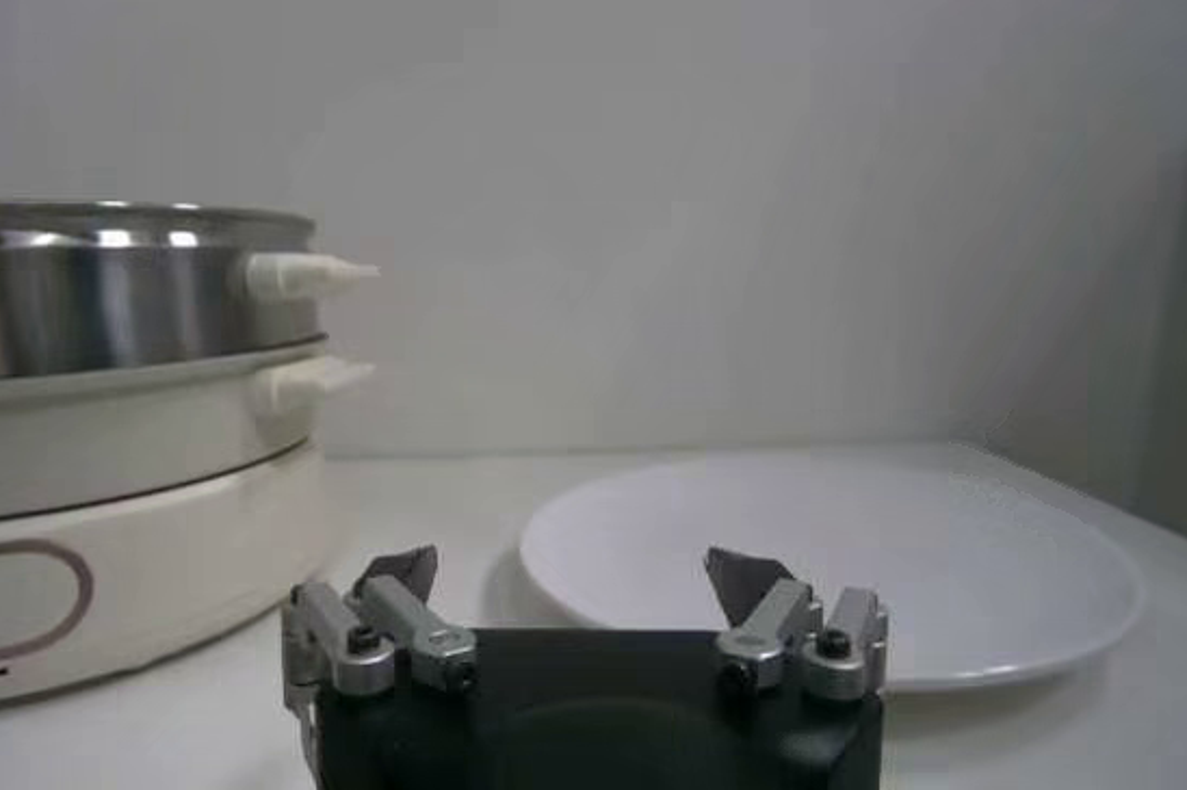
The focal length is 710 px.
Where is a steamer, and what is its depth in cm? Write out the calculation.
Location: (57, 462)
Endpoints: (107, 202), (107, 674)
Apparent size = 674 - 202 = 472 px
Actual size ≈ 21.4 cm
Depth = focal length × actual size / apparent size = 710 × 21.4 / 472 = 32.2 cm
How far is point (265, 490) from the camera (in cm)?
38.2
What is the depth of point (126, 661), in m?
0.329
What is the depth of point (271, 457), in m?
0.391
